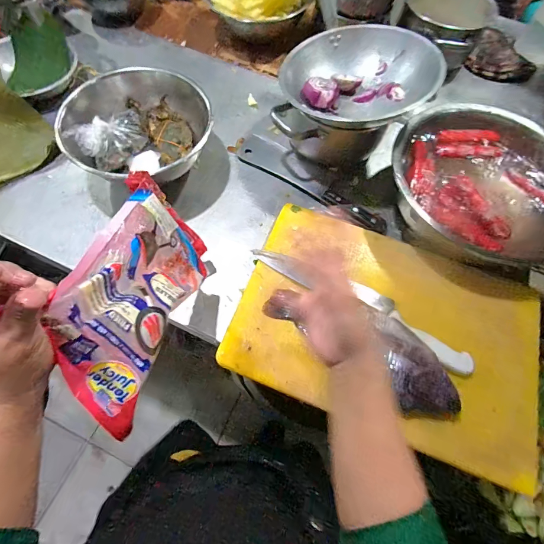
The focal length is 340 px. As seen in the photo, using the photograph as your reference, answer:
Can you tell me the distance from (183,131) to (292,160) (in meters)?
0.217

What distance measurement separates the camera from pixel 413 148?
1.913ft

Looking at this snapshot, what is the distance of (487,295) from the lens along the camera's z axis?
547mm

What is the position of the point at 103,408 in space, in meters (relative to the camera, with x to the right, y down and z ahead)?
(-0.154, 0.124, 0.318)

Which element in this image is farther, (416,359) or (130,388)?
(416,359)

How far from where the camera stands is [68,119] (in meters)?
0.573

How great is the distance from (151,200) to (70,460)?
1.231m

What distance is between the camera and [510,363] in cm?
51.4

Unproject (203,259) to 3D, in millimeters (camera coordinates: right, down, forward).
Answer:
(-117, -23, 578)

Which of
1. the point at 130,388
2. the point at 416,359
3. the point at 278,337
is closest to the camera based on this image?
the point at 130,388

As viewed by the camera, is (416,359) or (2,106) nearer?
(416,359)

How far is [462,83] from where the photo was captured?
0.840 meters

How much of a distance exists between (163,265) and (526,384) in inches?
21.00

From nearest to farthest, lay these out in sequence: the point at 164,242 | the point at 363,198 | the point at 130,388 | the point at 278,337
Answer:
the point at 130,388, the point at 164,242, the point at 278,337, the point at 363,198

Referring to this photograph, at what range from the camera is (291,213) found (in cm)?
59.4

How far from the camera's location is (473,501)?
0.875 meters

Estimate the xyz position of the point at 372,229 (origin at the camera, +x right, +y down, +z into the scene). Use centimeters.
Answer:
(17.6, -7.6, 59.8)

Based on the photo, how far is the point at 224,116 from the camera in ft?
2.372

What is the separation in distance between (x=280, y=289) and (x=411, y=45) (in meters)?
0.492

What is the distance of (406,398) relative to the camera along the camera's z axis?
1.483 ft

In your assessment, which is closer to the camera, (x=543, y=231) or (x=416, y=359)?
(x=416, y=359)

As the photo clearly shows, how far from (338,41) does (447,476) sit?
1.068 m

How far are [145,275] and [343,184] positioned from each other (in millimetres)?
416
